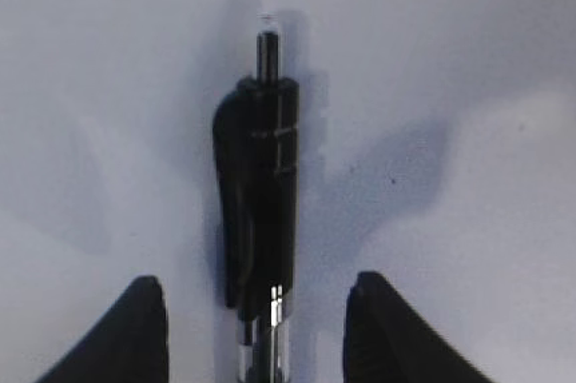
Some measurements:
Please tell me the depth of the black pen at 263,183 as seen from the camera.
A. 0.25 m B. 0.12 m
B
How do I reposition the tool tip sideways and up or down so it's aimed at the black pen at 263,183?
Right: 0.00 m / up: 0.02 m.
